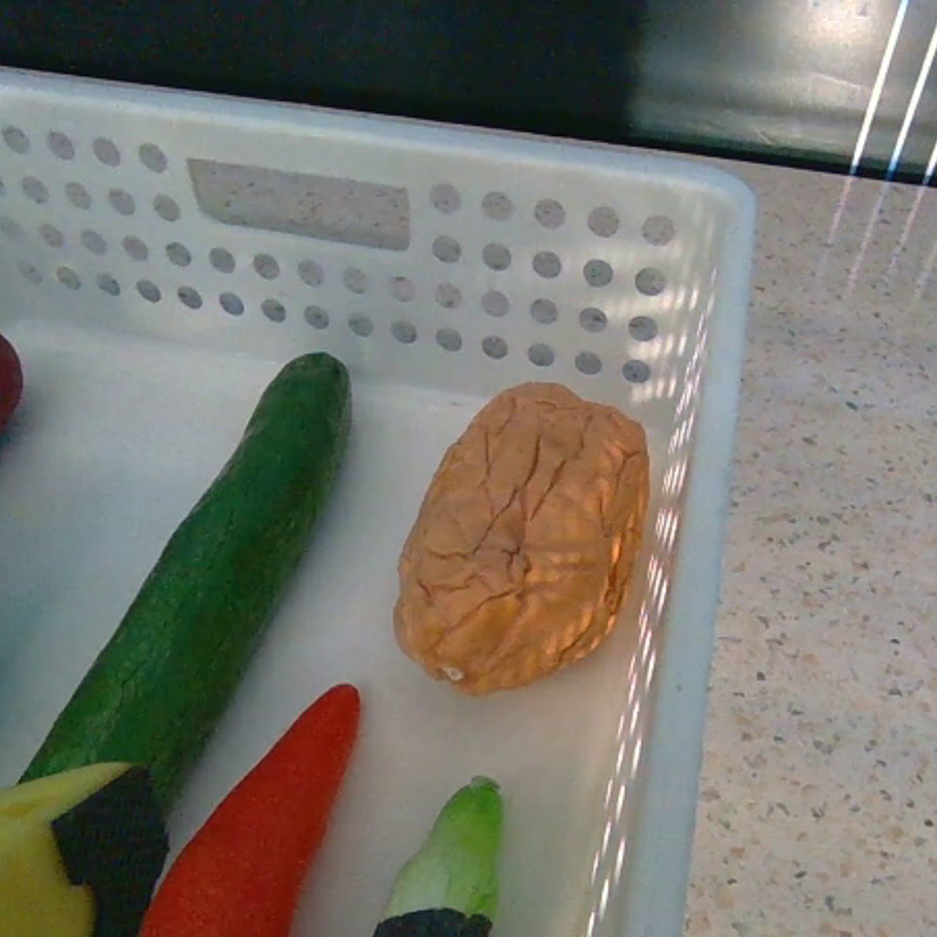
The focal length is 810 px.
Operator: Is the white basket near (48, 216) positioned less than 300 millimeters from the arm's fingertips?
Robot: yep
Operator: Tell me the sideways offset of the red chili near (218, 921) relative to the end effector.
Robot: 58 millimeters to the left or so.
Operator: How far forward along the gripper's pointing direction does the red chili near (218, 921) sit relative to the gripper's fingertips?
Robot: It's 24 millimeters.
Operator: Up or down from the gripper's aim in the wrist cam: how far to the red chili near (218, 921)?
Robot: That's 53 millimeters down, gripper frame.
